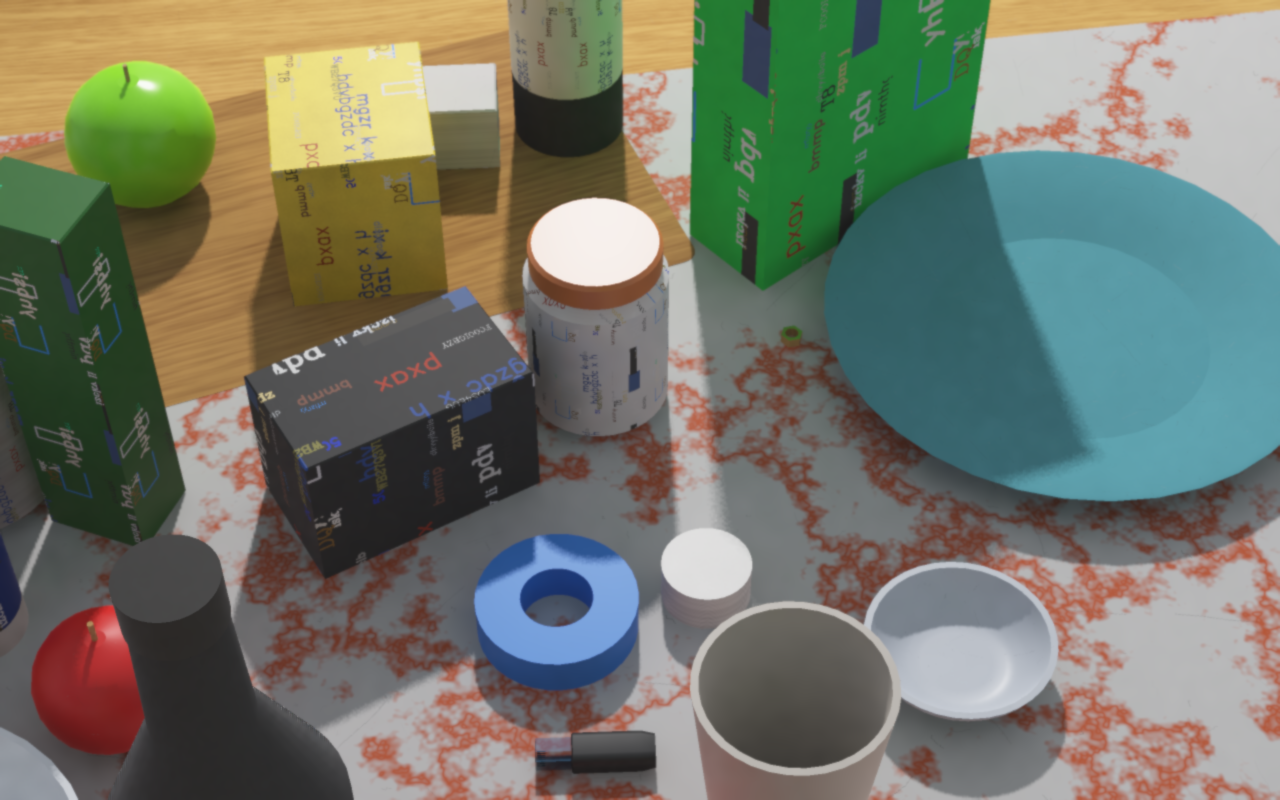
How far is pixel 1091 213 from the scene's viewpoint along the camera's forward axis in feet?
3.58

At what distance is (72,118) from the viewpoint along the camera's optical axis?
107.1 centimetres

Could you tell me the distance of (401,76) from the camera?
1042mm

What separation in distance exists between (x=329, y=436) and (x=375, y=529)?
0.192ft

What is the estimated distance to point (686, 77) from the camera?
1184mm

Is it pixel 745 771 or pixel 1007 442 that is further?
pixel 1007 442

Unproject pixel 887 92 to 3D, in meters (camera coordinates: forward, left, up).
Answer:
(1.037, -0.122, 0.152)

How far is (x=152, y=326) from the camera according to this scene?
1.05 meters

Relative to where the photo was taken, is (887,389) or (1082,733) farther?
(887,389)

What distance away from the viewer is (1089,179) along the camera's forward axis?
3.611 ft

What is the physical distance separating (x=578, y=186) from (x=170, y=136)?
8.41 inches

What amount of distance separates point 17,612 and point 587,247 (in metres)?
0.30

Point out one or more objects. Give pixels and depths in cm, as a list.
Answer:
- box [355,173]: 100.2 cm
- cube [464,115]: 110.3 cm

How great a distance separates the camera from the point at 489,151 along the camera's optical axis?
1122 millimetres

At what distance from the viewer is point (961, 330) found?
104.1 cm

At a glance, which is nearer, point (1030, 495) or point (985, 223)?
point (1030, 495)

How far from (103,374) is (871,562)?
1.135ft

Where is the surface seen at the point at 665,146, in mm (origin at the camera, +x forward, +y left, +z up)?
(1144, -14, 138)
